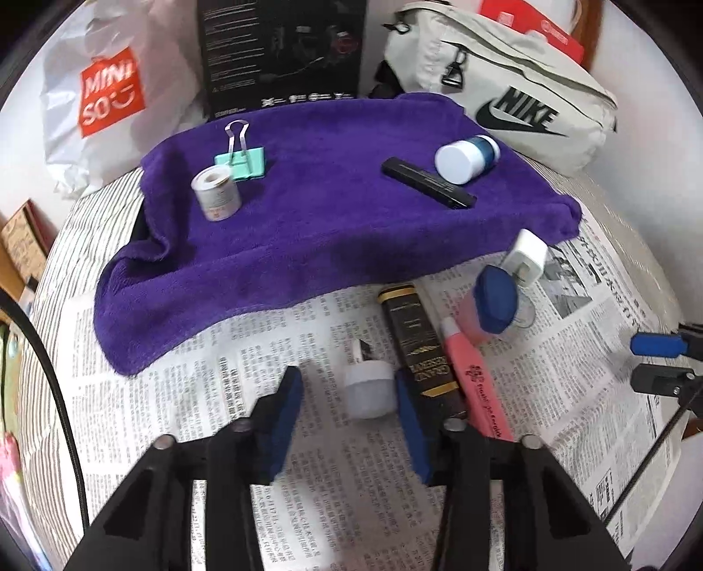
How far does the dark gold-lettered box at <420, 347> lie from the point of view of this shot? [centimetres] Leave out the unit.
12.7
Which of the spot at <402, 254> and the blue-and-white bottle at <466, 156> is at the greater distance from the camera?
blue-and-white bottle at <466, 156>
Let me know the depth of the flat black stick at <429, 182>. [centimetres] Leave out the unit.
18.7
Give me the depth of the pink tube at <477, 382>. [centimetres] Leave out the unit.
11.6
Need depth of the green binder clip at <244, 160> from the camera. [centimetres] Leave out the unit.
18.8
Which is nearer in depth, the small white roll at <215, 193> or the small white bulb-like plug at <369, 391>?
small white bulb-like plug
Which is the more distant of the spot at <453, 224> and the blue-capped tub at <494, 303>?
spot at <453, 224>
Which lies at a shorter distance from the camera: the spot at <291, 327> or the spot at <352, 489>?
spot at <352, 489>
